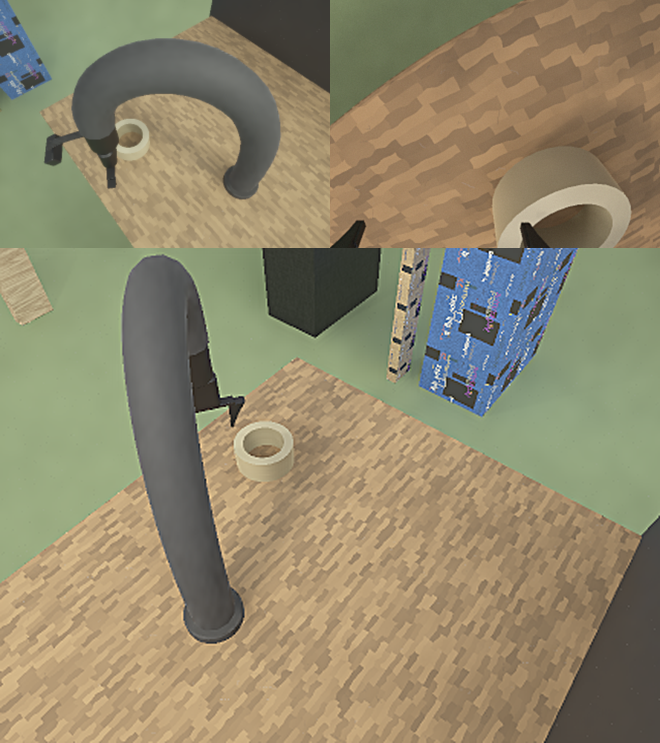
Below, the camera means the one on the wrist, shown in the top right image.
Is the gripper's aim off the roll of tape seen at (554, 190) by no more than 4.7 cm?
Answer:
No.
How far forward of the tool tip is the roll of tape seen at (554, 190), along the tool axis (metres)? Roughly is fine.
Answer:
Approximately 0.02 m.
